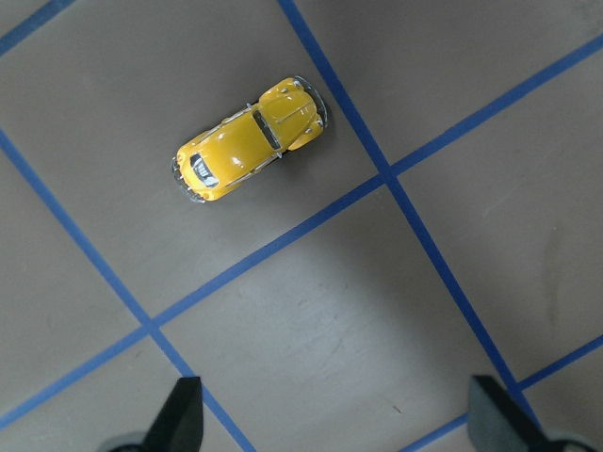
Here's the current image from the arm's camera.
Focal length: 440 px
[request] Give the along-axis distance from the fingertip plane to the car.
[reply] 15.8 cm
[request] how to center the jaws on the car? left or right, up or down, how much
[reply] Left 6.5 cm and up 9.4 cm
